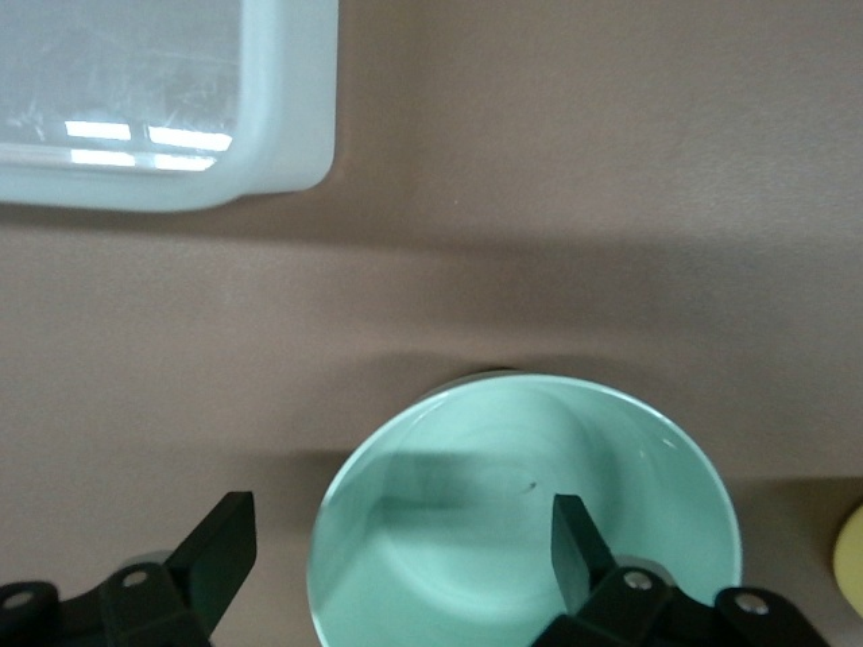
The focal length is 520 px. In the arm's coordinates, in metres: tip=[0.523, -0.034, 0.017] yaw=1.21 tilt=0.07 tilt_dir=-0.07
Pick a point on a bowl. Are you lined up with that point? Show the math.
Bowl: pixel (459, 527)
Where the gripper would land: (404, 507)
Offset right in the image ~ 0.018 m
Offset up in the image ~ -0.008 m
Image right, in the arm's axes = (cos(yaw), sin(yaw)) = (cos(1.21), sin(1.21)) = (0.353, 0.936)
Image up, in the arm's axes = (-sin(yaw), cos(yaw)) = (-0.936, 0.353)
Move = offset right * image right + offset up * image up = 0.018 * (0.353, 0.936) + (-0.008) * (-0.936, 0.353) = (0.014, 0.014) m
New position = tip + move = (0.523, -0.034) + (0.014, 0.014) = (0.537, -0.020) m
Length of the move = sqrt(0.014**2 + 0.014**2) = 0.01980 m
Lined up (within 0.02 m)? 0.01980 < 0.02, so yes
